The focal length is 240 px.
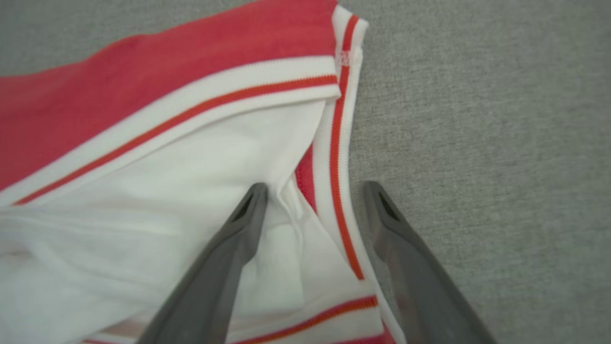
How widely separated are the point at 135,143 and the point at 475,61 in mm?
146

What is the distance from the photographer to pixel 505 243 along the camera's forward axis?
90 mm

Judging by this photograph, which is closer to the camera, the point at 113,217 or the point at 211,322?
the point at 211,322

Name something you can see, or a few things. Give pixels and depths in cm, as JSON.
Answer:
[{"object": "white cloth", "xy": [188, 190], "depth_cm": 9.9}]

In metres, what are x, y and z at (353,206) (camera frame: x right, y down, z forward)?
(0.019, 0.014, 0.096)

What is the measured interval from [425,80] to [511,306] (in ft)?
0.307

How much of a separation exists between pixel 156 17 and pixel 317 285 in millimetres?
144

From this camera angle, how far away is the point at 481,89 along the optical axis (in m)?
0.097

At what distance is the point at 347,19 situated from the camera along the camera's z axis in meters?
0.097

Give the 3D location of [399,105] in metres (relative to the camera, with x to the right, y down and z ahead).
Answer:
(0.039, -0.027, 0.099)

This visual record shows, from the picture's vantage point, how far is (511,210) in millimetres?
91

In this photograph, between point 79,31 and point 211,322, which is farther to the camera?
point 79,31

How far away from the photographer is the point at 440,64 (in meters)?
0.100

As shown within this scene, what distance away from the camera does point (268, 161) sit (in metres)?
0.099

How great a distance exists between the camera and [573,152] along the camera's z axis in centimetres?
9.2

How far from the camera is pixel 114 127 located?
10.1cm

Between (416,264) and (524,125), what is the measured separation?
77 millimetres

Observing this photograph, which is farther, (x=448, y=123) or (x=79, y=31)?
(x=79, y=31)
